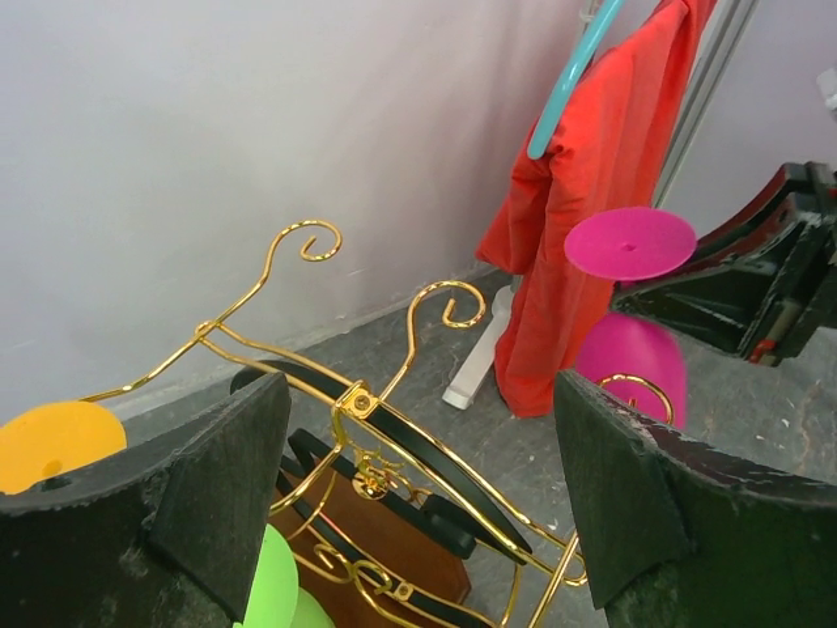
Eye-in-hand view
### For someone facing the lens head-on, which arm, left or right, could reach the round pink disc without crossing their body?
Left.

### After the wrist spins the camera 360 degrees about its viewing axis, where does the red cloth @ (599, 164) appear, left or right?
Right.

### If this photo were printed on thin paper and viewed from the front, which side would the round pink disc be on, right or left?
Right.

### On which side should I place a label so it stays clear of the red cloth @ (599, 164), left or right?
Left.

